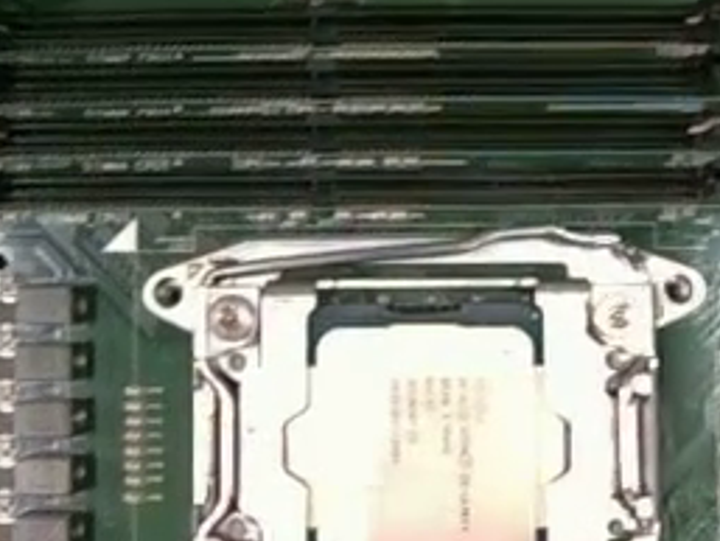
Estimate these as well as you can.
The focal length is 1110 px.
- Find the distance between the spot at pixel x=564, y=21 and the spot at pixel x=455, y=377. In centimetres, please. Just the number.
= 7
- What's the camera depth reading for the silvery cpu cover at x=432, y=295? In centimetres, please. Just the number.
= 20
- How much distance lies between the spot at pixel x=110, y=119 and the silvery cpu cover at x=432, y=295, point to point? In centimetres, please. Just the number.
= 7
- From the camera's point of view, is the spot at pixel x=564, y=21 more than 50 cm away? Yes or no?
= No
- Find the distance between the spot at pixel x=298, y=121 and the camera. In centimetres, please. Just the number.
= 20
- The spot at pixel x=155, y=242 and the spot at pixel x=500, y=346: distance? In centimetres, please. Just the number.
= 7
